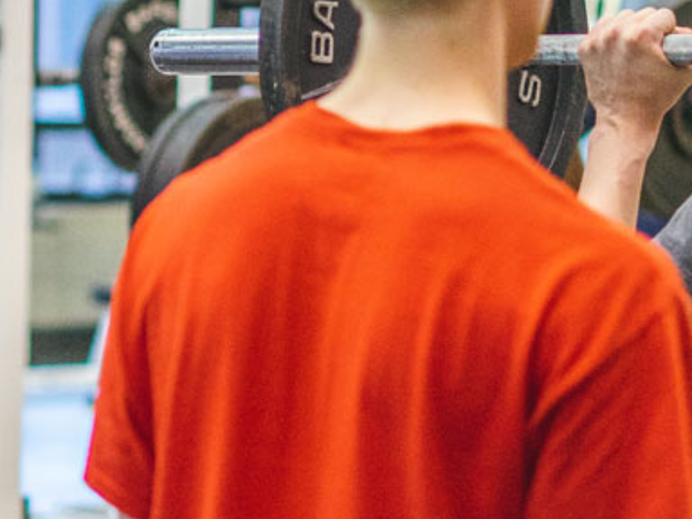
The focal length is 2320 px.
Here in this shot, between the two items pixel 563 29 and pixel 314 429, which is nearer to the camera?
pixel 314 429

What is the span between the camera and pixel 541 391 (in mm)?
1081

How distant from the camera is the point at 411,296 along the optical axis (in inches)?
43.3

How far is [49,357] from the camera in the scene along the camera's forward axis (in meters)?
10.8

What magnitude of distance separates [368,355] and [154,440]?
19 cm

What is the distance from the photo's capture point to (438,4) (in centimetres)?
113

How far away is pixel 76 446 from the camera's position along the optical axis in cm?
869

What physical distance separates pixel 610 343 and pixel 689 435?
0.21 ft

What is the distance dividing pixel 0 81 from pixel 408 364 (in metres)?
2.84

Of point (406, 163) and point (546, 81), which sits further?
point (546, 81)

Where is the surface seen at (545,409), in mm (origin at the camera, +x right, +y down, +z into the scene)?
(91, 69, 1079)

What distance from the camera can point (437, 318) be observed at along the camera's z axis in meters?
1.09

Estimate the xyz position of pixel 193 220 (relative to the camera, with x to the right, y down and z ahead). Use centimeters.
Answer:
(-8, -2, 118)

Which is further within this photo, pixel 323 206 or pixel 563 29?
pixel 563 29

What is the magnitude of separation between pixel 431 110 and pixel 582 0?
79 cm

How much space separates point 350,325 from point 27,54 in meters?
2.80

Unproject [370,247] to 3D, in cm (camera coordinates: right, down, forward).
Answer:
(1, -1, 112)

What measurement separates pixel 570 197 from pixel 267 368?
176 mm

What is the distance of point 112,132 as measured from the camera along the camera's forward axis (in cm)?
458

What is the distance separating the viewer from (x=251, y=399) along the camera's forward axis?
1.17 m

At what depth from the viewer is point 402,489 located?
1.12 meters
